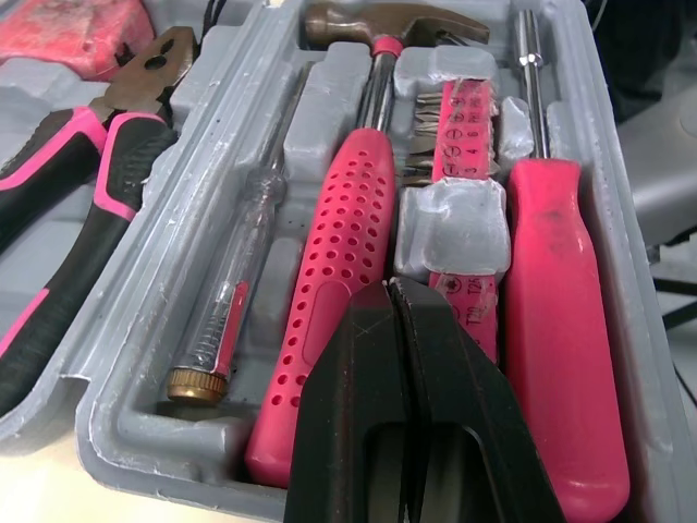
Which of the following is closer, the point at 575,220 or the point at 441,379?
the point at 441,379

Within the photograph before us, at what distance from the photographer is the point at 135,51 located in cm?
18.1

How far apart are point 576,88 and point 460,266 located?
85mm

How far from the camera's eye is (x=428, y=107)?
0.147 m

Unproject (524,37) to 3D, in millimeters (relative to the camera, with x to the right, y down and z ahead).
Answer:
(70, -89, 170)

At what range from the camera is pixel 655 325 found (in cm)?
9.6

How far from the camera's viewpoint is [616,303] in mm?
101

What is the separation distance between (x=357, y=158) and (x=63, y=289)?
8.7cm

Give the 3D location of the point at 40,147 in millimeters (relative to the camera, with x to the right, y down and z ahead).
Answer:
(-101, -37, 140)

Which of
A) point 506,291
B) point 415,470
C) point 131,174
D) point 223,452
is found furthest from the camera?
point 131,174

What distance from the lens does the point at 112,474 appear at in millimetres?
83

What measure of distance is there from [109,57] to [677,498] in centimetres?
22.0

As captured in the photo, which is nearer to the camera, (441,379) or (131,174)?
(441,379)

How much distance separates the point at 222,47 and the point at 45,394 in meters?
0.137

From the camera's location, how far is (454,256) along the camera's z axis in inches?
4.38

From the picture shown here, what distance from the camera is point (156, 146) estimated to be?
14.0cm

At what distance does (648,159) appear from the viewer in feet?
0.995

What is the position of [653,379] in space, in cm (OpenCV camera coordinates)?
(6.4, 2.5, 9.0)

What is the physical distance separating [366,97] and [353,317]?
10.0 cm

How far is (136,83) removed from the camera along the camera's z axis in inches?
6.22

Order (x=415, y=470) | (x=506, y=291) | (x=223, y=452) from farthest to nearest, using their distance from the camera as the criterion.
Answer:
(x=506, y=291), (x=223, y=452), (x=415, y=470)

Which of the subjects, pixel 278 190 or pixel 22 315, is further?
pixel 278 190

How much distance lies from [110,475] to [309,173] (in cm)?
9.4
